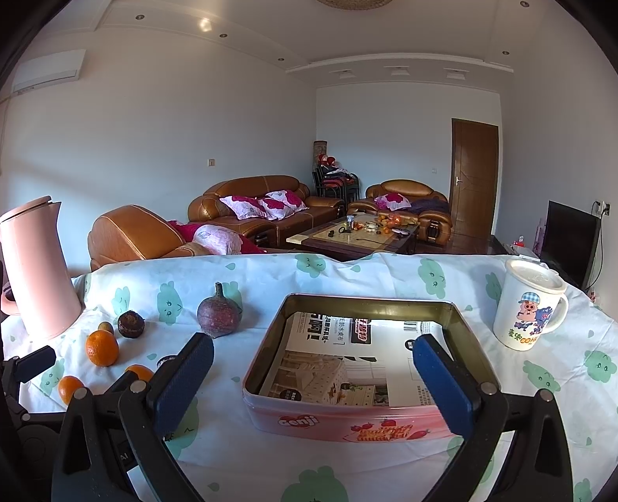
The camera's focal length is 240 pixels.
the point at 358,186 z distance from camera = 4.29 m
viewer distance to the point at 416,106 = 3.47 m
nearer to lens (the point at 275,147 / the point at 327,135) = the point at 275,147
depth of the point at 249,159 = 3.16 m
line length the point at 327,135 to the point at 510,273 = 4.78 m
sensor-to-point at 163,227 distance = 1.09 m
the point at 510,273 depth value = 0.22 m
